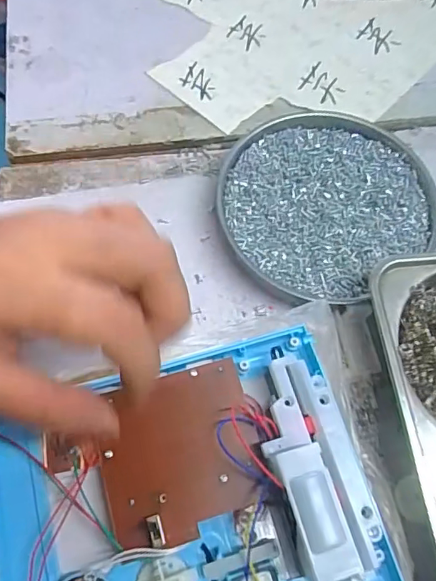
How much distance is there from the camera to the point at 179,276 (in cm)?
19.3

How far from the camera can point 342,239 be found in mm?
317

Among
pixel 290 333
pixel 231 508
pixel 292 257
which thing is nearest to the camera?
pixel 231 508

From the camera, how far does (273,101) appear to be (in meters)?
0.360

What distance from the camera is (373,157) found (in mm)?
335

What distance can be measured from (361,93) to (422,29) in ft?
0.311

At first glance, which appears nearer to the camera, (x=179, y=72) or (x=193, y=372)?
(x=193, y=372)

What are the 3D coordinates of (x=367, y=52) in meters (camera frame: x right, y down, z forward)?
(0.116, -0.184, 0.385)

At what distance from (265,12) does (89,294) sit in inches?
12.89

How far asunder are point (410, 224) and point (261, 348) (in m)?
0.133

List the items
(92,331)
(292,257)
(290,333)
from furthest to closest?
1. (292,257)
2. (290,333)
3. (92,331)

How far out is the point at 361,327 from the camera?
0.994 ft

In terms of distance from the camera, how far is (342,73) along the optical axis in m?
0.374

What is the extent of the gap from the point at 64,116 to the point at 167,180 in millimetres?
85

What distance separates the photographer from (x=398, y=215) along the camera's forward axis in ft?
1.044

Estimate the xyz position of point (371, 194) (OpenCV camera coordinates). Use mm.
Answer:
(100, -63, 326)

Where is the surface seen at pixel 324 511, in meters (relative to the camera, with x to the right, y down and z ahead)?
(0.043, 0.088, 0.202)

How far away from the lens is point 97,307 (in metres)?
0.175

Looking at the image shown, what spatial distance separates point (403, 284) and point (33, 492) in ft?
0.700

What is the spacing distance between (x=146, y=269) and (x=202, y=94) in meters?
0.222

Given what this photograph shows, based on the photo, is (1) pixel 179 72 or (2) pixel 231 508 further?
(1) pixel 179 72

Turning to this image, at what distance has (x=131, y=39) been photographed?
385 mm

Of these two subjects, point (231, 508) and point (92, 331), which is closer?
point (92, 331)
